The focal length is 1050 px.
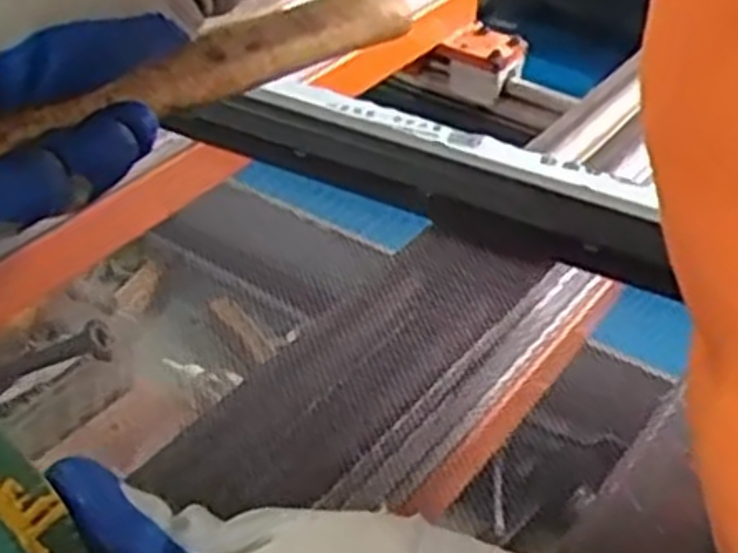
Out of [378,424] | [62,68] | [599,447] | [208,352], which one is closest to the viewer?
[62,68]

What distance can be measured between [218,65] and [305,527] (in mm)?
198

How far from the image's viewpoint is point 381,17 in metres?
0.41

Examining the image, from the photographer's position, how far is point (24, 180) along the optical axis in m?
0.29

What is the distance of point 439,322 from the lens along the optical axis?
0.44m

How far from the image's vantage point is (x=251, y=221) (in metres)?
1.05

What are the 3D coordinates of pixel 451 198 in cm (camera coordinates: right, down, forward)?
(3.7, -3.6, 48.5)

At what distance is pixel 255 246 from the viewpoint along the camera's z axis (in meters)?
1.09

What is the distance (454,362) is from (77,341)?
577 mm

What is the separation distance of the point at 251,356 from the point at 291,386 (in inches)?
24.36

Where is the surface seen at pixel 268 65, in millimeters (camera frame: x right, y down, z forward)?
(-36, -74, 372)

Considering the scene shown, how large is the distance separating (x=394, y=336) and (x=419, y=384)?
2.6 centimetres

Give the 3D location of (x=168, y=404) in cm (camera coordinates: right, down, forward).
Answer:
(-18.8, 12.0, 97.8)

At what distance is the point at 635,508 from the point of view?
0.47 meters

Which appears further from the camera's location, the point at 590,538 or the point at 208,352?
the point at 208,352

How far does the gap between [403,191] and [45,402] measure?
534 millimetres

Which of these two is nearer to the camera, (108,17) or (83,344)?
(108,17)

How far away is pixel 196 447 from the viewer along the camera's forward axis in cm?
37.5

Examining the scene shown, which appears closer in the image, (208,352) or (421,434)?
(421,434)

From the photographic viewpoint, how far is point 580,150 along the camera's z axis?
1.852 feet

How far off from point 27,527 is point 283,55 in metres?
0.22

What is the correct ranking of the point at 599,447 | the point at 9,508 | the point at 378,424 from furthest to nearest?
the point at 599,447, the point at 378,424, the point at 9,508

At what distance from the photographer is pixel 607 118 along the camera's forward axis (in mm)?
569
